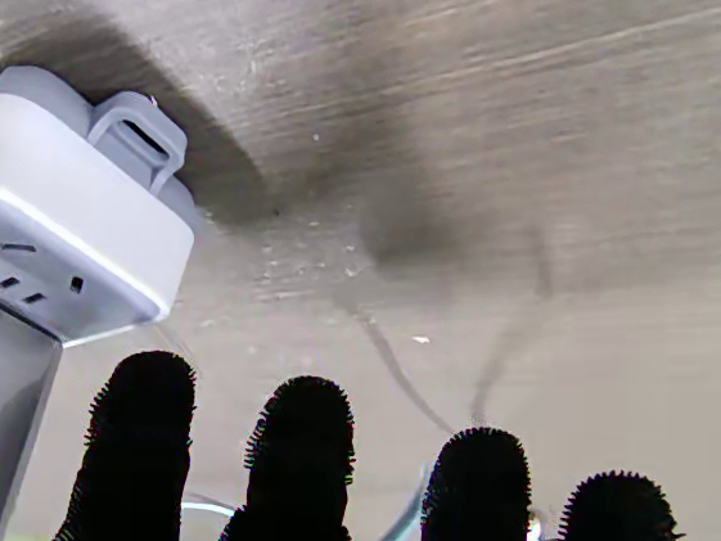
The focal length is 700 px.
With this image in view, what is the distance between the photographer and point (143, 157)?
12.7 cm

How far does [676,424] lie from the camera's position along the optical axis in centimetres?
22.0

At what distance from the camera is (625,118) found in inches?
4.80

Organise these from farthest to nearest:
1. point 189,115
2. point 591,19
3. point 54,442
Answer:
point 54,442
point 189,115
point 591,19

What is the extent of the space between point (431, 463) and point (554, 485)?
0.156 ft

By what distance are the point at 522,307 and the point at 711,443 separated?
96mm

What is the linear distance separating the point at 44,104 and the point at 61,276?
0.098 ft

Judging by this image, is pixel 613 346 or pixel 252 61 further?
pixel 613 346

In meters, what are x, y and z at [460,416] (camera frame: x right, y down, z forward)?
(0.032, 0.049, 0.237)

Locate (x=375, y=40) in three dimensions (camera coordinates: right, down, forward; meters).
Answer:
(0.002, -0.034, 0.113)

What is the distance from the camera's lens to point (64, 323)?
13.7 centimetres

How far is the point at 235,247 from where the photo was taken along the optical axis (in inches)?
6.52

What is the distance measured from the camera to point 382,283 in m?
0.172

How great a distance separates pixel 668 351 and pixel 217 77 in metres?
0.127

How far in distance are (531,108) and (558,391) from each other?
0.110 meters

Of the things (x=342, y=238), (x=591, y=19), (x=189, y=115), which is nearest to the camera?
(x=591, y=19)

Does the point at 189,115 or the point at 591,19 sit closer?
the point at 591,19

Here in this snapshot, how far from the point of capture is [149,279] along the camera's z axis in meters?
0.122

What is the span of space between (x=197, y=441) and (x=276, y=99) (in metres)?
0.218

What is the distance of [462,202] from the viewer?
0.144 meters

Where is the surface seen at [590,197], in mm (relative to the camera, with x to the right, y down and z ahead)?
(41, -13, 139)

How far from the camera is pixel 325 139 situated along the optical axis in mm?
132

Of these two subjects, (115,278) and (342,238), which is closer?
(115,278)
